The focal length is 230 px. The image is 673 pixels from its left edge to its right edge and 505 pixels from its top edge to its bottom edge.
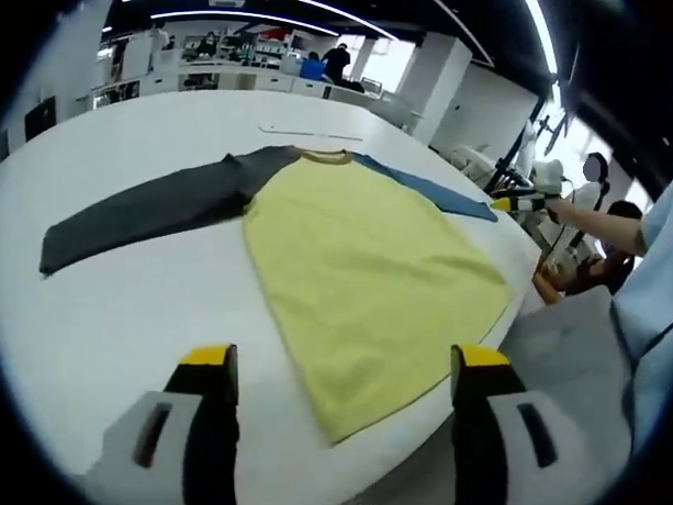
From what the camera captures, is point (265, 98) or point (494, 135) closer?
point (265, 98)

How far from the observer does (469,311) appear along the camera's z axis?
0.25 meters

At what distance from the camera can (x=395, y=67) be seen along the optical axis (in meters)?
4.10

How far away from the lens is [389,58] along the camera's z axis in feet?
13.62

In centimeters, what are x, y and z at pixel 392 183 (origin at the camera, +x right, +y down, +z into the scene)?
(10.8, -13.3, 42.6)

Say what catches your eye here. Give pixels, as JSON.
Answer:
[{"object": "round white table", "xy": [123, 311]}]

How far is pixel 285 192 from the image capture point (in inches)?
11.69

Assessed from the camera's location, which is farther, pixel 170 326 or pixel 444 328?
pixel 444 328

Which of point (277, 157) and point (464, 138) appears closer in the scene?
point (277, 157)

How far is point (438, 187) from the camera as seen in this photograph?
20.82 inches

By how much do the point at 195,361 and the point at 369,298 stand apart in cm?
16.8

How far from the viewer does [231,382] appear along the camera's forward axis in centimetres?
8.3

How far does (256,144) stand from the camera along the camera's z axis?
38.7 centimetres

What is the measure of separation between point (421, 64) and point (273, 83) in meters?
3.24

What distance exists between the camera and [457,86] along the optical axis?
3.25 m

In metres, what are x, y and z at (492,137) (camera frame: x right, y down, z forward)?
(3.230, -2.384, 3.566)

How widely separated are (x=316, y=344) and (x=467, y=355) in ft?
0.38

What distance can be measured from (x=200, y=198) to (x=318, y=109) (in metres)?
0.72
